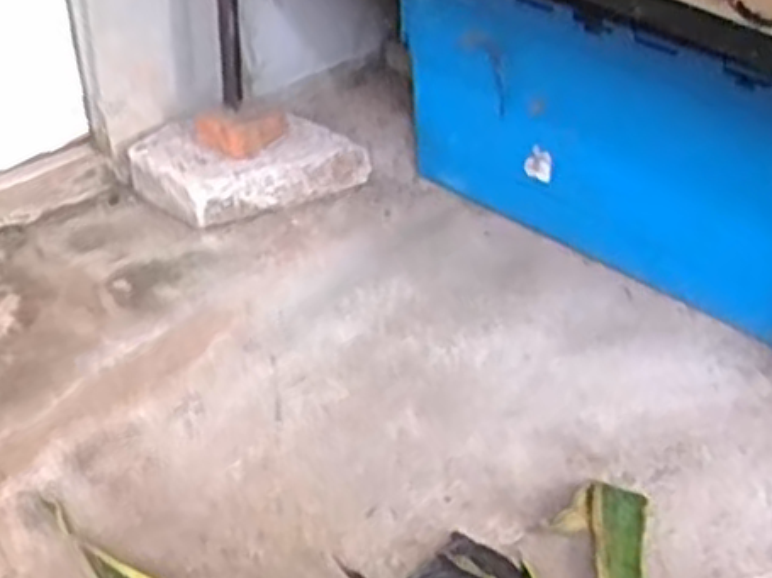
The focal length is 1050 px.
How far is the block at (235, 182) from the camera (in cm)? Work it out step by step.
Edges: (133, 190), (363, 147)
Actual span ≈ 29.9 cm
Apparent span = √((363 - 133)² + (190 - 147)²) = 234 px
Distance = focal length · actual span / apparent span = 1050 · 29.9 / 234 = 134.2 cm
